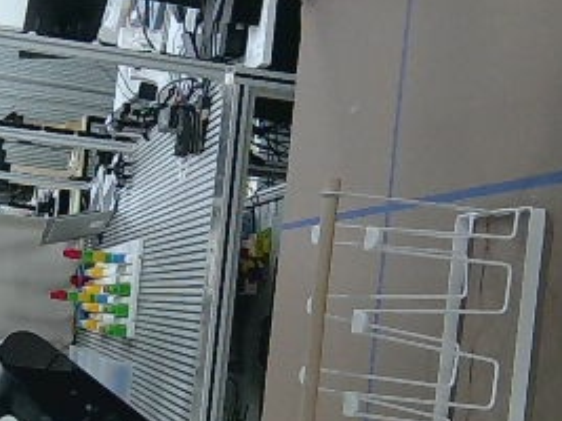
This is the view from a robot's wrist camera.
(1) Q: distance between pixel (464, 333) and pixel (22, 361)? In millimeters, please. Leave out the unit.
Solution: 659
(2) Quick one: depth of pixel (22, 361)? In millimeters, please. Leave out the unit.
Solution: 374
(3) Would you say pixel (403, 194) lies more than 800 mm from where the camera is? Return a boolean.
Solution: true
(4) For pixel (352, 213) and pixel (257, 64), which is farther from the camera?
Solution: pixel (257, 64)
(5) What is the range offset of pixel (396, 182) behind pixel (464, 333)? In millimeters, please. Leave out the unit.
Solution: 202
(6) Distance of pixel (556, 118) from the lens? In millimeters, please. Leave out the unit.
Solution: 882
